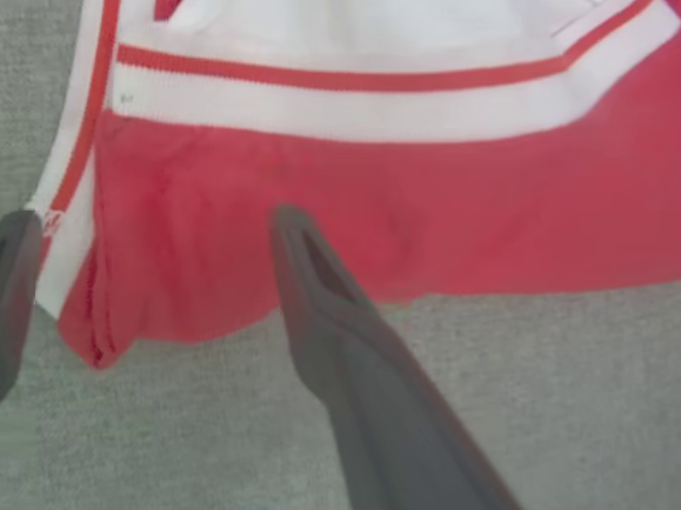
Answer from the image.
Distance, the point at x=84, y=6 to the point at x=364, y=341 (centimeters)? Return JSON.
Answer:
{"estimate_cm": 9.3}
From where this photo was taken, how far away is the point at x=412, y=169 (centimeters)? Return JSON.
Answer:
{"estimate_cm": 13.9}
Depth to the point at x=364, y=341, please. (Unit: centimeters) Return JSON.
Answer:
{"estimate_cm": 8.0}
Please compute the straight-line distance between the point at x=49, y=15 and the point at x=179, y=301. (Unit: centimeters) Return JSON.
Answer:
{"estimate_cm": 7.0}
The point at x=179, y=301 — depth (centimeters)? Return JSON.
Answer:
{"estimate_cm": 12.8}
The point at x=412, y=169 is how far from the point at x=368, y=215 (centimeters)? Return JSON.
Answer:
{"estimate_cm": 1.4}
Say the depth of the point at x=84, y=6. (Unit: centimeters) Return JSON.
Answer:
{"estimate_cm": 11.3}
